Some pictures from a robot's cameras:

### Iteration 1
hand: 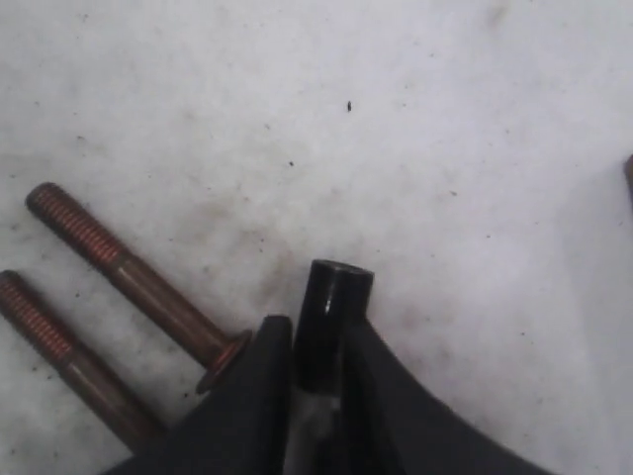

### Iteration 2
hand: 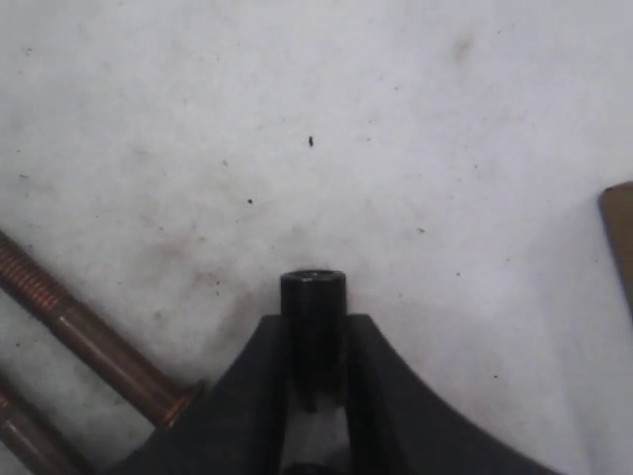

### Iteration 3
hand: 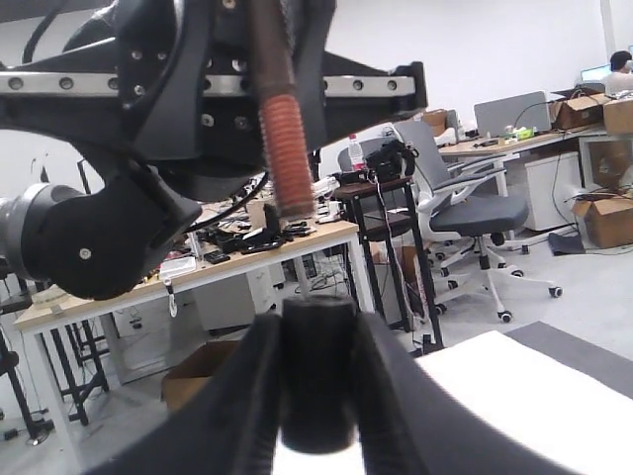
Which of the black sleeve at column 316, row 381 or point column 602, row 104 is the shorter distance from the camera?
black sleeve at column 316, row 381
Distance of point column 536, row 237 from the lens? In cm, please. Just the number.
338.9
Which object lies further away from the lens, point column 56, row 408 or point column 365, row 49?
point column 365, row 49
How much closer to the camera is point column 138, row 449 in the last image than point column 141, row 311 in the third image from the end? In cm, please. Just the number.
5.9
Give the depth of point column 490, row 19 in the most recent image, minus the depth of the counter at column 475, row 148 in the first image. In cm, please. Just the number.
440.3
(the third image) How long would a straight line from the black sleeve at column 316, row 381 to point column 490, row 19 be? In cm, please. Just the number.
507.4
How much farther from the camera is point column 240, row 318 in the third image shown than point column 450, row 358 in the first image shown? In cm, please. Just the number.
295.4
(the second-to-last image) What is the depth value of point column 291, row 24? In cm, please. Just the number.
13.2
